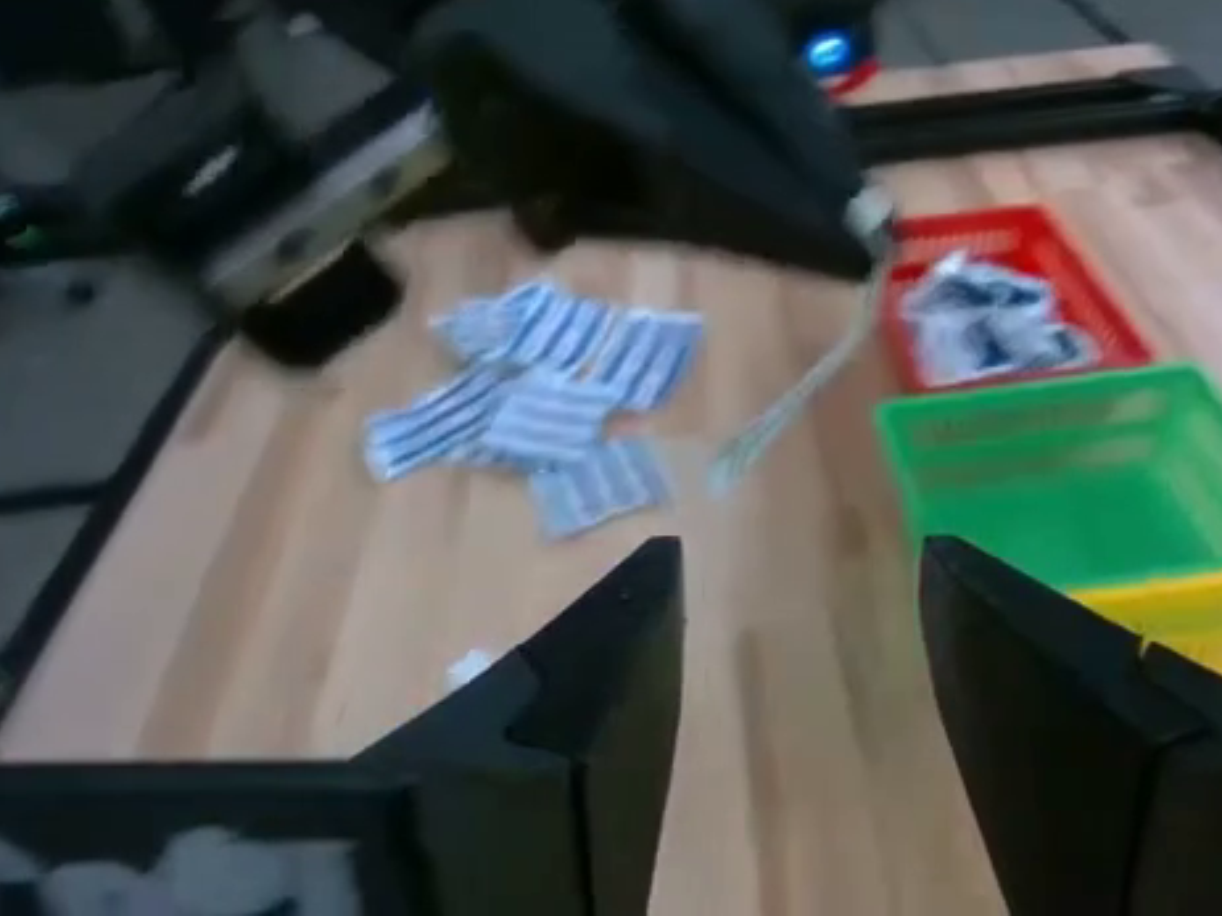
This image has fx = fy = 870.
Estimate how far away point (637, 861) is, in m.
0.08
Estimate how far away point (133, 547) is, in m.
0.43
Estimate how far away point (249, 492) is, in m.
0.46
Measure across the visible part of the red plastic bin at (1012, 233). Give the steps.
Real size: about 11.3 cm
Edge pixels: (883, 311), (1097, 282)
Size in the image = sqrt((1097 - 883)^2 + (311 - 282)^2) = 216 px
